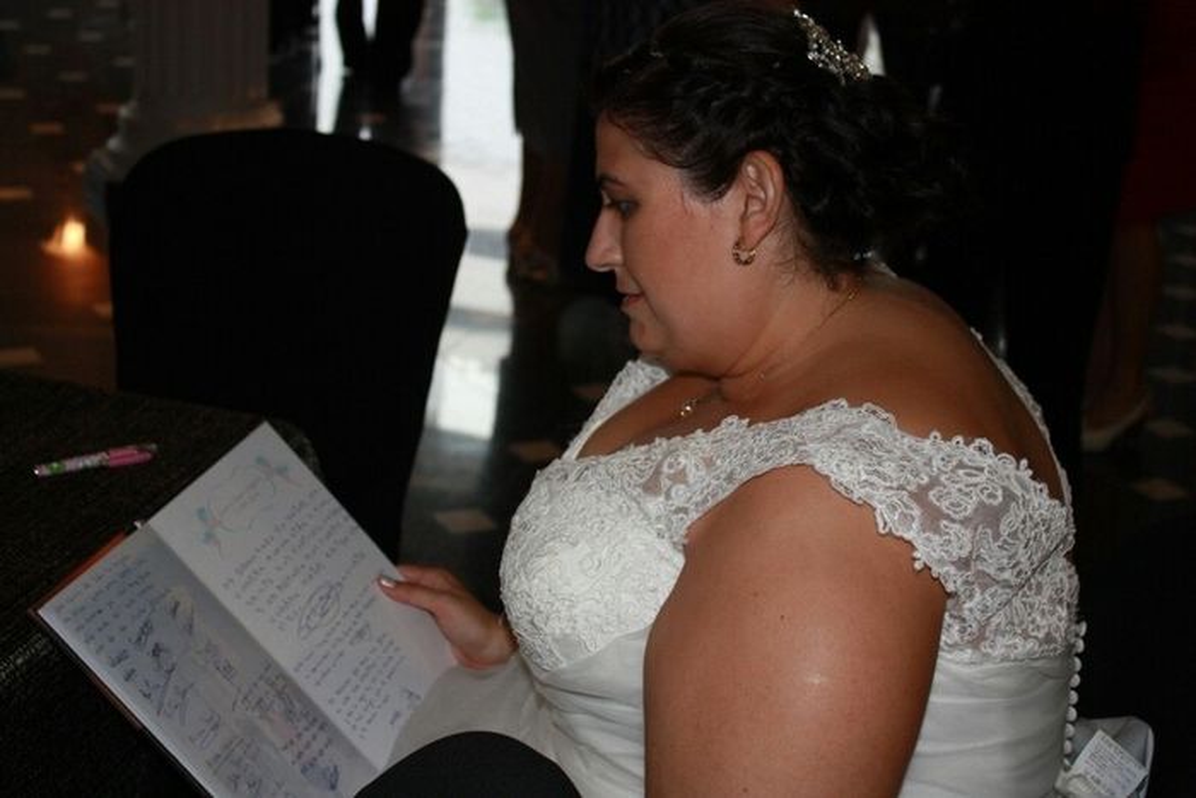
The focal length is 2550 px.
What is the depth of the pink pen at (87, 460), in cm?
211.0
